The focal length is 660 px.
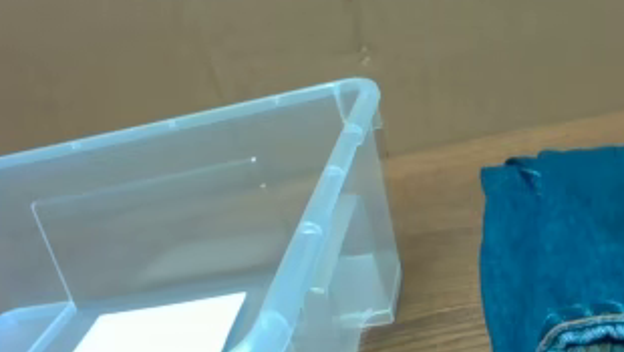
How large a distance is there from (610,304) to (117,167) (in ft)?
1.199

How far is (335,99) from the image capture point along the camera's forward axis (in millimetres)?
430

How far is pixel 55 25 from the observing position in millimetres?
664

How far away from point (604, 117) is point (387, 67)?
0.207 metres

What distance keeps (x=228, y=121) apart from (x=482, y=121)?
0.891 ft

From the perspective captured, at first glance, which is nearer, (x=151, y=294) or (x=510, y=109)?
(x=151, y=294)

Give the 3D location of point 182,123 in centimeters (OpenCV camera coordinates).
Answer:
(-8.9, -3.7, 47.3)

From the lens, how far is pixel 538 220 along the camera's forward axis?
33.4 centimetres

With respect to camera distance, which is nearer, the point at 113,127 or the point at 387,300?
the point at 387,300

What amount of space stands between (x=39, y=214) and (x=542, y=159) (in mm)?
384

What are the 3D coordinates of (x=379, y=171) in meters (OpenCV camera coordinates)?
(0.043, -0.003, 0.402)

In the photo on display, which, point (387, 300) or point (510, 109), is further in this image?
point (510, 109)

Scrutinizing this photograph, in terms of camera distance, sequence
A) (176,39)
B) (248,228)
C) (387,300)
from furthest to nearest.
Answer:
(176,39) → (248,228) → (387,300)

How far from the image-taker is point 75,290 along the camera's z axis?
56.0 centimetres

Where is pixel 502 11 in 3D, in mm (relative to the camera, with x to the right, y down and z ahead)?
(171, -149, 568)

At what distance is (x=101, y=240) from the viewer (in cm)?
53.3

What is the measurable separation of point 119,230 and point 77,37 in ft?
0.783

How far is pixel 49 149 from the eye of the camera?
1.702 ft

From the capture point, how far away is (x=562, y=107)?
593 millimetres

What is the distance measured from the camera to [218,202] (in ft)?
1.619

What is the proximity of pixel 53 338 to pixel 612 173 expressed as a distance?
419mm

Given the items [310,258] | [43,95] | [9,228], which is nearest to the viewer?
[310,258]

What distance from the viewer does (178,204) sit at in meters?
0.503
